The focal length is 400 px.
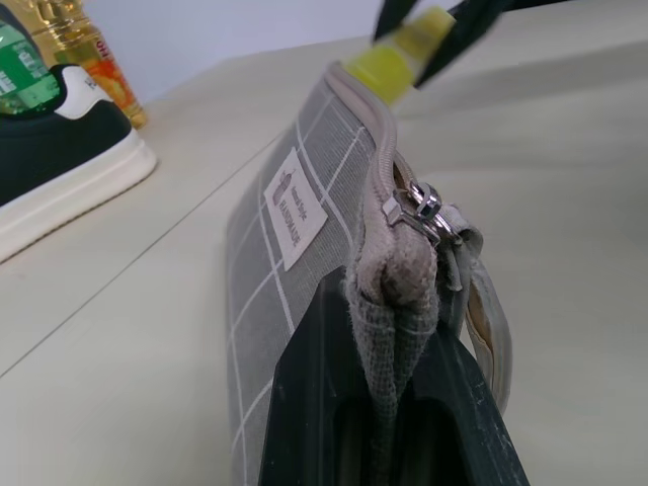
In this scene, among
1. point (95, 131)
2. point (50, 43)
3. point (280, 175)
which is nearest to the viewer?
point (280, 175)

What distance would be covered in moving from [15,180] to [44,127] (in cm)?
5.0

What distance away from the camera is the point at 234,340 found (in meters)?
0.172

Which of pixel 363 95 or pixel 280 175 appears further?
pixel 280 175

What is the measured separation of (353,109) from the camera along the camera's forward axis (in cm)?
13.4

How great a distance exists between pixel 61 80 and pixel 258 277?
0.314 metres

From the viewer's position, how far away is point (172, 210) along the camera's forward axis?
0.326 m

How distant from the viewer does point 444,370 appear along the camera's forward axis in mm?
60

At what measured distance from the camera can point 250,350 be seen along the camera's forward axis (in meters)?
0.149

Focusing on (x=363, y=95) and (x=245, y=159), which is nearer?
(x=363, y=95)

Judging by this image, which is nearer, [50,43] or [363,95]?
[363,95]

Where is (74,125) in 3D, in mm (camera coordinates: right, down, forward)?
(-214, -105, 344)

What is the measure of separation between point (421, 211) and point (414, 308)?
0.020m

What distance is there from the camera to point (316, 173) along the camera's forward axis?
0.469ft

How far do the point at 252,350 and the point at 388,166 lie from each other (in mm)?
89

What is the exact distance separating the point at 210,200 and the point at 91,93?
0.529 feet

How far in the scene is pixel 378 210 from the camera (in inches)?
2.98

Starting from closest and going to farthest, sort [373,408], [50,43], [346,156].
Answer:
[373,408] → [346,156] → [50,43]

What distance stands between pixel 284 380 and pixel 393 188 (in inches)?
1.71

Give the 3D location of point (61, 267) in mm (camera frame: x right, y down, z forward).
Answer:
(-197, 17, 301)

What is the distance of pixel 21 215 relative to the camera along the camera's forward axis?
33.5cm

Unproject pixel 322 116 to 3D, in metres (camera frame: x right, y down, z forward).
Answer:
(0.000, -0.049, 0.152)

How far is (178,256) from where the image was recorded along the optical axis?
265 millimetres
